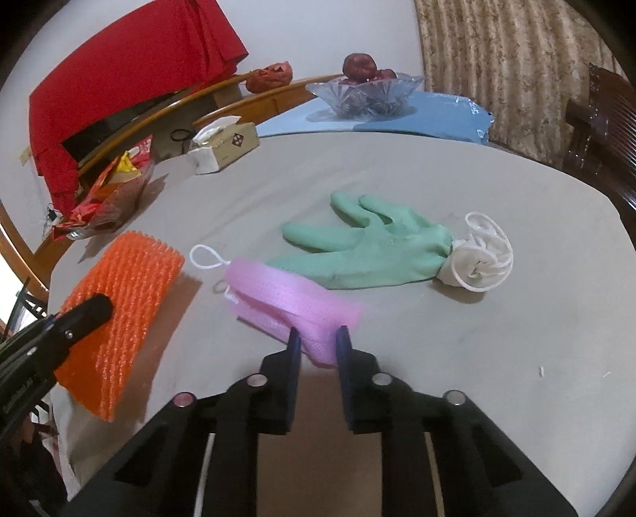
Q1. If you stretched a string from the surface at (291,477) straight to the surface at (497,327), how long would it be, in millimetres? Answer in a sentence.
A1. The direct distance between the surface at (291,477) and the surface at (497,327) works out to 139 millimetres.

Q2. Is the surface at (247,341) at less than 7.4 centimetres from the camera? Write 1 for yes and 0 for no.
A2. 0

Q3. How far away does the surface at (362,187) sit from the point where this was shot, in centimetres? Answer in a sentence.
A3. The surface at (362,187) appears at a camera distance of 23.9 centimetres.

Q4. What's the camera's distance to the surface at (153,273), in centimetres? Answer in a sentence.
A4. The distance from the camera to the surface at (153,273) is 14.1 centimetres.

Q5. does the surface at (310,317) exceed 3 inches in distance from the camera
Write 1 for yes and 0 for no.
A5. 1

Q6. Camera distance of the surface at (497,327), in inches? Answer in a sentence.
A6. From where the picture was taken, the surface at (497,327) is about 4.5 inches away.

